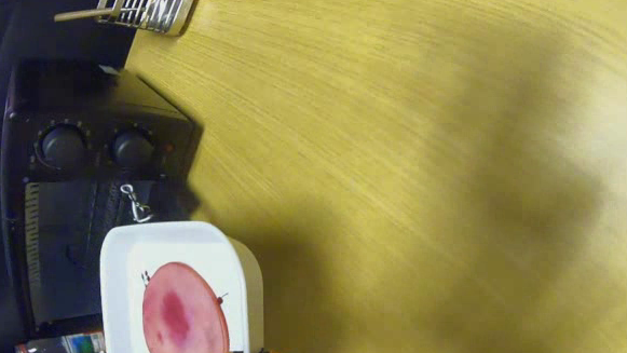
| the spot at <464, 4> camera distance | 195 mm |
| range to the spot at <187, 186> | 368 mm |
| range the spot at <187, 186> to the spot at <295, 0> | 245 mm |
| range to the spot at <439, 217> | 214 mm |
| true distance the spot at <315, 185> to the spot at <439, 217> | 99 mm |
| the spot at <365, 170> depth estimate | 246 mm |
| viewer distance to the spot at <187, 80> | 366 mm |
